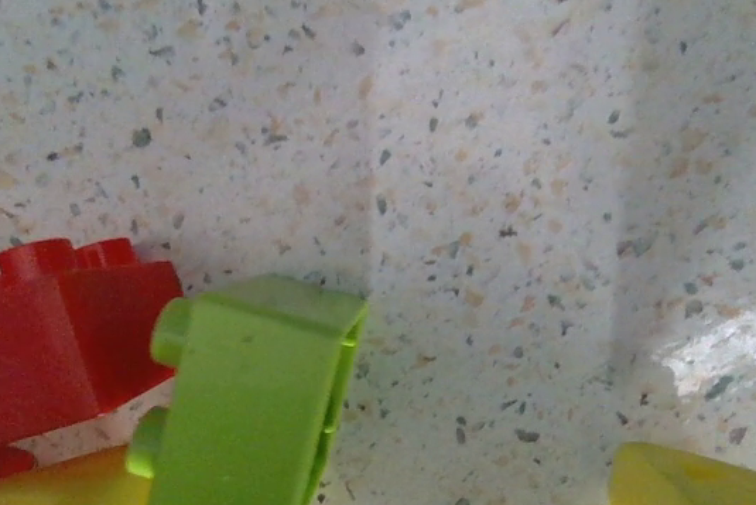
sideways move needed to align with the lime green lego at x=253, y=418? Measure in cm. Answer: Left 1.7 cm.
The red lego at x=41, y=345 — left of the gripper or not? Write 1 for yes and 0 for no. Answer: 1
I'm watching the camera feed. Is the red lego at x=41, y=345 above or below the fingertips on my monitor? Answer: Above.
